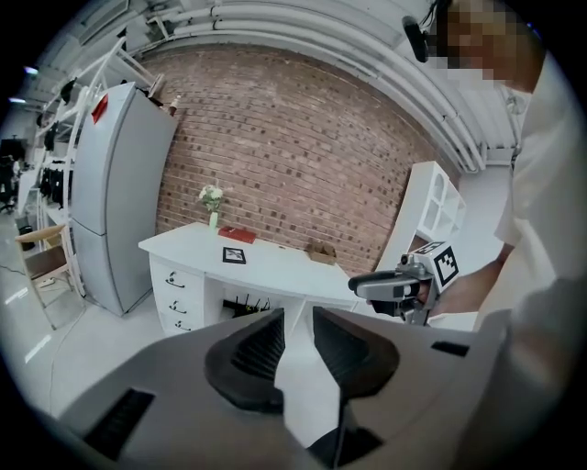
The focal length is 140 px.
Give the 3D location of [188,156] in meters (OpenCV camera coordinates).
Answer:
(-0.855, -0.644, 0.861)

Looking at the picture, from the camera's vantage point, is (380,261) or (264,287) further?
(380,261)

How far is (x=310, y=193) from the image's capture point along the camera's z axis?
1.08 m

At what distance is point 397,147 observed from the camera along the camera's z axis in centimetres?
106.3

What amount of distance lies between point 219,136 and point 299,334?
181.6 centimetres

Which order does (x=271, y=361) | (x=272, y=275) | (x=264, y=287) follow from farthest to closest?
(x=272, y=275) > (x=264, y=287) > (x=271, y=361)

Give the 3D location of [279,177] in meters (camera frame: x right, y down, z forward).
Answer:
(-0.121, -0.455, 1.017)

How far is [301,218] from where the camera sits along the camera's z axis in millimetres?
1120

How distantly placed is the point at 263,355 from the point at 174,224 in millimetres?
1369

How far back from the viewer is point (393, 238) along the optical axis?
117.9 cm

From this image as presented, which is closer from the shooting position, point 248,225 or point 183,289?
point 183,289

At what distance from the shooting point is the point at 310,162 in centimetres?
101.6

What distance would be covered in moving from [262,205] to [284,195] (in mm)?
187

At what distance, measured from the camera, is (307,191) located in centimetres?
107.3

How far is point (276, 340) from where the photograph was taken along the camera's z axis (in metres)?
0.09

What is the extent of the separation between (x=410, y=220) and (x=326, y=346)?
1.39 meters

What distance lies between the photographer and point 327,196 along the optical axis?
1106 millimetres

